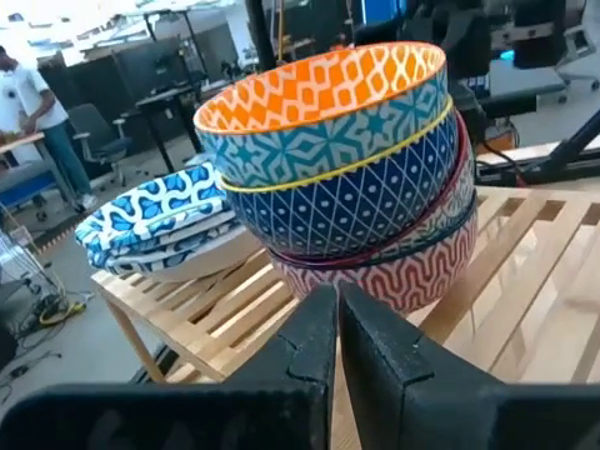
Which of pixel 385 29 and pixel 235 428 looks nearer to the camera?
pixel 235 428

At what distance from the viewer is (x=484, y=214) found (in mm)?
310

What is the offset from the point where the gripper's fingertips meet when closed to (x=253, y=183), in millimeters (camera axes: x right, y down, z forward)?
(-30, -38, 60)

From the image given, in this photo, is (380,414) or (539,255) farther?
(539,255)

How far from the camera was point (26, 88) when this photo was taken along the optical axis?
405.5 centimetres

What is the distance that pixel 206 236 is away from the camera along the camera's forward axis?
0.960 feet

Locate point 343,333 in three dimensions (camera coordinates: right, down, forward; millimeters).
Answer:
(10, 25, 92)

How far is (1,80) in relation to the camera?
425.3cm

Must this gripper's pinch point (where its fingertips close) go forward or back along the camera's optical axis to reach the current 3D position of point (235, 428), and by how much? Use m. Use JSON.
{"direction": "back", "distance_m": 0.074}

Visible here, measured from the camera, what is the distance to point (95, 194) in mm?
4733

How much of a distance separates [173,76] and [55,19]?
1.771m

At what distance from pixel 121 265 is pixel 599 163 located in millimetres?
709

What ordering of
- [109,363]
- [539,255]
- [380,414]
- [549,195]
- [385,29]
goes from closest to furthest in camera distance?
[380,414] → [539,255] → [549,195] → [385,29] → [109,363]

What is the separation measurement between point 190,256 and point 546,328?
0.222 meters

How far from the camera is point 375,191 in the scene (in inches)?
6.26

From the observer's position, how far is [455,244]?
18.9 centimetres

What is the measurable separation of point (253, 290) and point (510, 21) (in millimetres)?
313

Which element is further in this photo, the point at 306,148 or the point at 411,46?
the point at 411,46

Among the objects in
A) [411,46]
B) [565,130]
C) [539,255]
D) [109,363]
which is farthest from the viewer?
[565,130]

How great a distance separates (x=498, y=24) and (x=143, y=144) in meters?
5.239

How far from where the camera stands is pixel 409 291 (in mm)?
188

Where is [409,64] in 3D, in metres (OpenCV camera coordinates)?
(0.054, -0.079, 0.201)

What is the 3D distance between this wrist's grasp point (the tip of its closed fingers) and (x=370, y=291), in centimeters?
8.2

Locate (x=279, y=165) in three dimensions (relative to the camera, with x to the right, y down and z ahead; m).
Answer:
(-0.008, -0.023, 0.157)

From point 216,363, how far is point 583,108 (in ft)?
12.310

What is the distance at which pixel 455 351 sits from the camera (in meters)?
0.194

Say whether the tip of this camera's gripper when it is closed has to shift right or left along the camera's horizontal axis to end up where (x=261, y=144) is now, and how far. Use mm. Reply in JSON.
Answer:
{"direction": "left", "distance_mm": 24}
